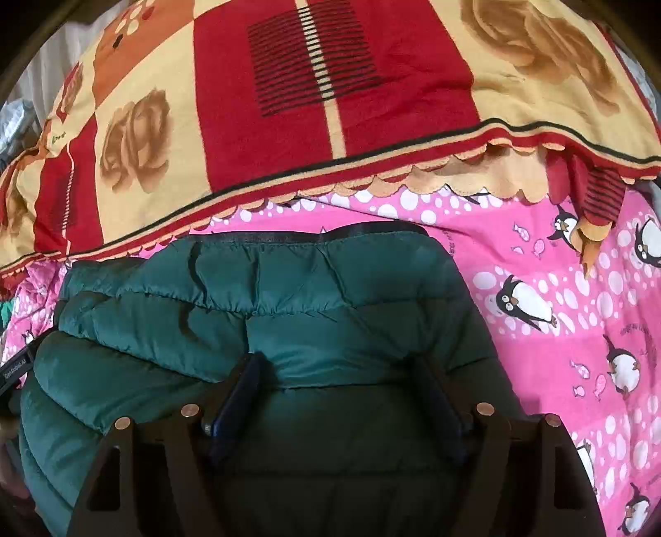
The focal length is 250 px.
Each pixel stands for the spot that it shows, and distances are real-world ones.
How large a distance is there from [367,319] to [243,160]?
20.3 centimetres

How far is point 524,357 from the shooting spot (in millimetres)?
127

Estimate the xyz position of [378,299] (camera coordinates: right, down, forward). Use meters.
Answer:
(0.022, 0.003, 0.124)

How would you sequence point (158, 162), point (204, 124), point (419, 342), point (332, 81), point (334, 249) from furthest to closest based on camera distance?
point (158, 162), point (204, 124), point (332, 81), point (334, 249), point (419, 342)

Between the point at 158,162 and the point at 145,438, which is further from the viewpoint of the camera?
the point at 158,162

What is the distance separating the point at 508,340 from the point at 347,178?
0.188 meters

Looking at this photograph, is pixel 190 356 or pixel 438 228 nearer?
pixel 190 356

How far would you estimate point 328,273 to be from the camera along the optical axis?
0.442 feet

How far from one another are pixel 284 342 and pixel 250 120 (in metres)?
0.214

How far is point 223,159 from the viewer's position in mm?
218

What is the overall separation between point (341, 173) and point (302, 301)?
5.64 inches

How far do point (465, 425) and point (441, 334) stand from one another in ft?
0.183

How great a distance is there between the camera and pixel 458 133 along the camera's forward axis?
16.7 cm

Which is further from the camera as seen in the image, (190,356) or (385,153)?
(385,153)

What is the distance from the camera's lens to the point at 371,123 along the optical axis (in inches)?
7.29

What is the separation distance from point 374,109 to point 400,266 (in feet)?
0.497

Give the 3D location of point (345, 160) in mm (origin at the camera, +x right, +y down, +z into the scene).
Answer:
(11, -118, 207)

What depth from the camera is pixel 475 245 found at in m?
0.191

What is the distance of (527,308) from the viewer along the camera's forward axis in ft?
0.484

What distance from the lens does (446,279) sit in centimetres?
13.0

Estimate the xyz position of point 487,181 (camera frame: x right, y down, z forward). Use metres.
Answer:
(0.136, -0.098, 0.180)

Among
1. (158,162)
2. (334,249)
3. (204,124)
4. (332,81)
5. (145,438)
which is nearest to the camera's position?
(145,438)

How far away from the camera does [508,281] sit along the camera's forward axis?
0.541 feet
